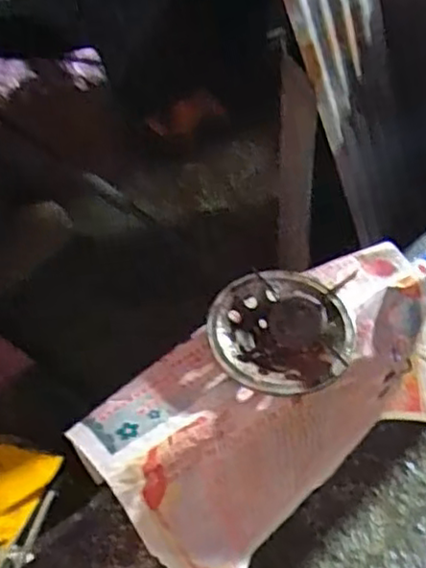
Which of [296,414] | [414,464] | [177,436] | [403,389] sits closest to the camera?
[177,436]

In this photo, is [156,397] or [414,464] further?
[414,464]

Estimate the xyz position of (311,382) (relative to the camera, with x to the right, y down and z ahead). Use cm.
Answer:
(13.3, 13.4, 89.1)

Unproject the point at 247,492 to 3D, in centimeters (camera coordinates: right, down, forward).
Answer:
(4.9, 29.9, 94.0)

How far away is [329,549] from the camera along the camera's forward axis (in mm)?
1395

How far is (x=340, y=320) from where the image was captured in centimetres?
94.6

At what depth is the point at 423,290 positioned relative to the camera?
39.95 inches

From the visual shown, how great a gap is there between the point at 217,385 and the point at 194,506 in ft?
0.538

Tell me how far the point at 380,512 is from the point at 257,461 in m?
0.630

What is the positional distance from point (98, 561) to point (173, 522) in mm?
189

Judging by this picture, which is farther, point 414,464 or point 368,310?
point 414,464

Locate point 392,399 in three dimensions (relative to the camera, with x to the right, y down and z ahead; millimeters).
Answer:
(316, 204, 1143)

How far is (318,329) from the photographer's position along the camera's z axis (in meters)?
0.945

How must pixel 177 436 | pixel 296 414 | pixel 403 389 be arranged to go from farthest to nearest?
pixel 403 389 → pixel 296 414 → pixel 177 436

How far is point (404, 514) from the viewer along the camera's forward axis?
1423mm

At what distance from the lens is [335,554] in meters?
1.382

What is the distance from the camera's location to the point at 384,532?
1.402 metres

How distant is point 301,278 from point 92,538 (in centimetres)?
51.2

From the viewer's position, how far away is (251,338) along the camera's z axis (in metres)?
0.968

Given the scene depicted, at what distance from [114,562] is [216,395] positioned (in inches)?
12.33

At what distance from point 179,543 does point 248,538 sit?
0.130 meters

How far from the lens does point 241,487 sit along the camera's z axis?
3.057ft
